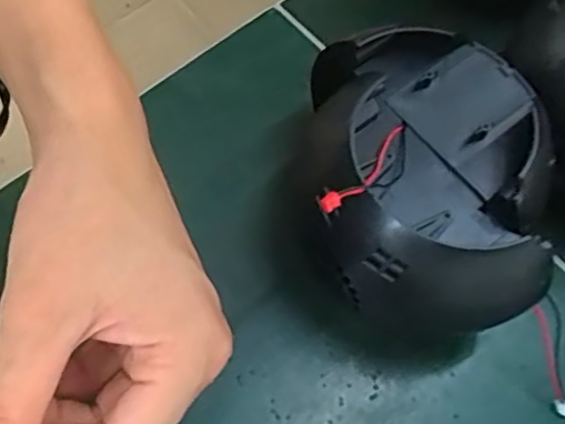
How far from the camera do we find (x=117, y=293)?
0.204m

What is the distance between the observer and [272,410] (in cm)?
34.1

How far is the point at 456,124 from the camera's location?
32.6cm

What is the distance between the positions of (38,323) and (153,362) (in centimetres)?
3.6

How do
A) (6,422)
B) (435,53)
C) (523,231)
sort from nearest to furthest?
(6,422), (523,231), (435,53)

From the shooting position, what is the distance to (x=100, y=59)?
0.750ft

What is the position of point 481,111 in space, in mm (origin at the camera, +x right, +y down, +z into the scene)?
(91, -46, 328)

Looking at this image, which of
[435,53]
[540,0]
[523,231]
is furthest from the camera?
[540,0]

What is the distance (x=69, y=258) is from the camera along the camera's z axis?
0.203 metres

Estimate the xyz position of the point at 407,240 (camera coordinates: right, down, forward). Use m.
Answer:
(0.052, 0.012, 0.297)

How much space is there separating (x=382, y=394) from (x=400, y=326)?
35mm

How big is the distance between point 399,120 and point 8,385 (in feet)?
0.695

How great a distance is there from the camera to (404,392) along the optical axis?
347 mm

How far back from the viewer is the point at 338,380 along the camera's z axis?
1.139 ft

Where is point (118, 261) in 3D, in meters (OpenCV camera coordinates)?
(-0.050, 0.015, 0.207)

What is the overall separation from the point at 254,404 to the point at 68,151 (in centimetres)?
18.1

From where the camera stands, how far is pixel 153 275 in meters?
0.209

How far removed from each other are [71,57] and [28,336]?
0.303ft

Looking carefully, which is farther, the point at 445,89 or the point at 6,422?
the point at 445,89

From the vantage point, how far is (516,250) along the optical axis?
0.294m

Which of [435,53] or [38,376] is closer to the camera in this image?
[38,376]

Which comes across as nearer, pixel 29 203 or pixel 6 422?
pixel 6 422

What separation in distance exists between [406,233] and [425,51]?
97 mm
